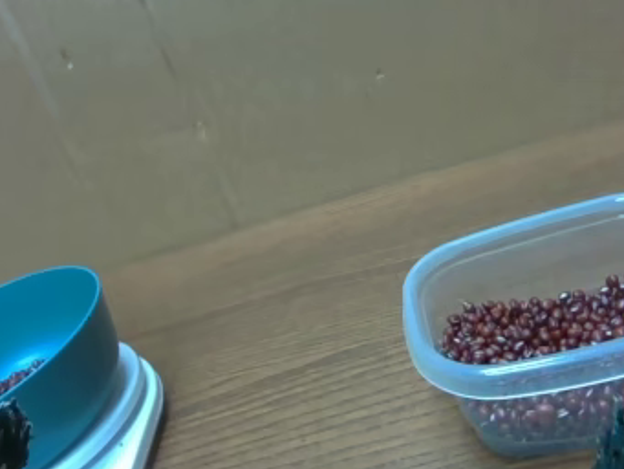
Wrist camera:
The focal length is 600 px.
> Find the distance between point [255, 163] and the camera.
The z-distance from the camera to point [255, 163] is 62.8 cm.
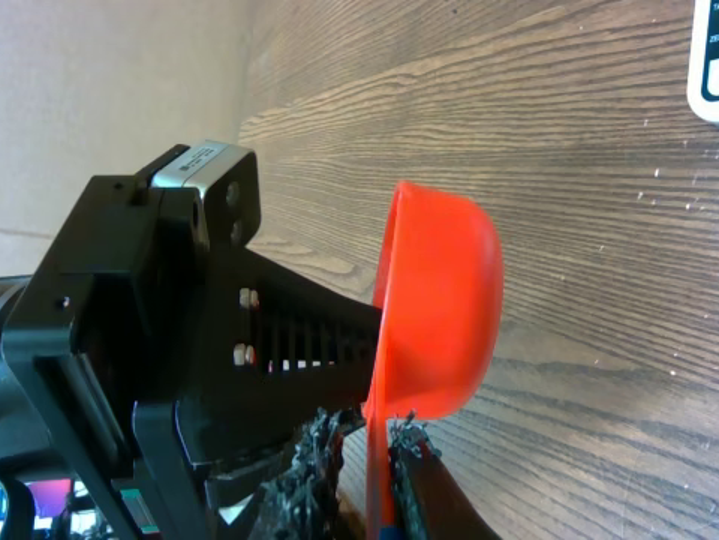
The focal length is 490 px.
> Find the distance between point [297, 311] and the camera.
The z-distance from the camera to point [297, 311] is 14.9 cm.
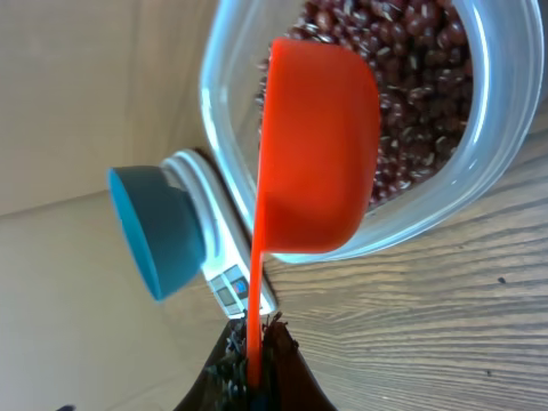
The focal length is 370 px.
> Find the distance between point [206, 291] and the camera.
The z-distance from the camera to point [206, 291] is 63.8 cm.
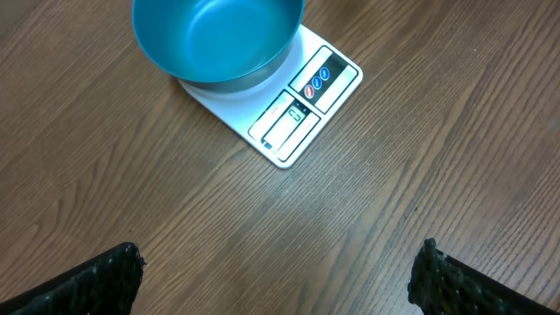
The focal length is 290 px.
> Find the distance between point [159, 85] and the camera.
The z-distance from the camera to point [159, 85] is 37.0 cm.
